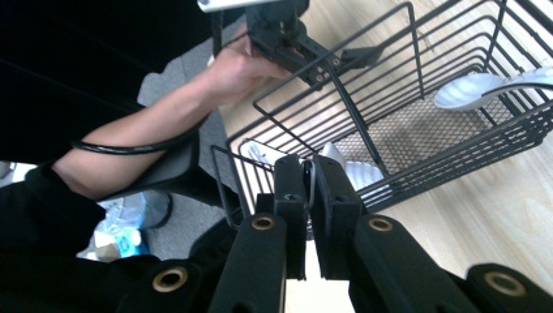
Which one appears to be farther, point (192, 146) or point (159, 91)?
point (159, 91)

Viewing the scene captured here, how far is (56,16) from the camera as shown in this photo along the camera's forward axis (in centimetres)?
100.7

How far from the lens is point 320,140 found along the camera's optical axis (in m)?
0.321

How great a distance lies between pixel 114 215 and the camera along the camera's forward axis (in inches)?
43.79

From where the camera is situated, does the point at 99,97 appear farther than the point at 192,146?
Yes

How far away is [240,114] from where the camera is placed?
0.396 metres

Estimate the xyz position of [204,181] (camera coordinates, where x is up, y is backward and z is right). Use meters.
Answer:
(-0.048, -0.530, -0.135)

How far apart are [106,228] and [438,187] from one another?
1.215 metres

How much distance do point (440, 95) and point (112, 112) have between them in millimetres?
1216

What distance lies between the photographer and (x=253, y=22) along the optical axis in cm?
25.6

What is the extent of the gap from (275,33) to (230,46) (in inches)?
2.54

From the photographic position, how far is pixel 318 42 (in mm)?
361

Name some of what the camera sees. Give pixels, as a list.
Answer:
- wire basket (404,140)

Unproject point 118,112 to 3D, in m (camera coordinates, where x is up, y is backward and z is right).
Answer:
(0.179, -1.158, -0.649)

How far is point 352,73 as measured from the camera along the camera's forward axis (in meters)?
0.328

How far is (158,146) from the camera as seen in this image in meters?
0.365

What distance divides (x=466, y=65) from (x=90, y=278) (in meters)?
0.489

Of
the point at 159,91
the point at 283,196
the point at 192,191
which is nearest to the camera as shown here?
the point at 283,196
